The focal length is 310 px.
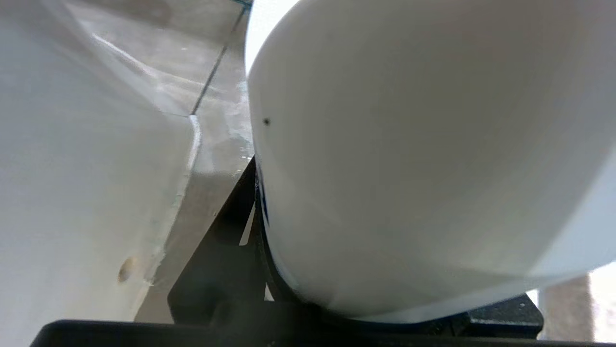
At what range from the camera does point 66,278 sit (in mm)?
182

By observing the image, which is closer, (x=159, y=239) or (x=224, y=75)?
(x=159, y=239)

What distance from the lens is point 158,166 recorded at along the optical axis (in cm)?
24.9

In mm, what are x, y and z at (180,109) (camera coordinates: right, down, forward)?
(-131, -66, 316)

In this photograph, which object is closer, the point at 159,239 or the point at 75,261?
the point at 75,261

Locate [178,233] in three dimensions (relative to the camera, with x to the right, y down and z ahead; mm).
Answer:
(-117, 53, 278)

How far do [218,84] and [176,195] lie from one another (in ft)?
0.426

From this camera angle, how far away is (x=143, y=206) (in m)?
0.238

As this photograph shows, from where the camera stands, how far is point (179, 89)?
32.4 centimetres

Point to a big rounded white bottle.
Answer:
[409,159]

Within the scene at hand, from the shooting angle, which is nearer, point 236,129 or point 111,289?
point 111,289

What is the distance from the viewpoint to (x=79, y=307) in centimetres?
19.4

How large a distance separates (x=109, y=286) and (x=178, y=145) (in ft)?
0.404

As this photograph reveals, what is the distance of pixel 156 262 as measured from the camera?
0.871 ft

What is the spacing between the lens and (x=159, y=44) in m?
0.339

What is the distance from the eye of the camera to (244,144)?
316 millimetres

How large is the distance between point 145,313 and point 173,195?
0.101 meters
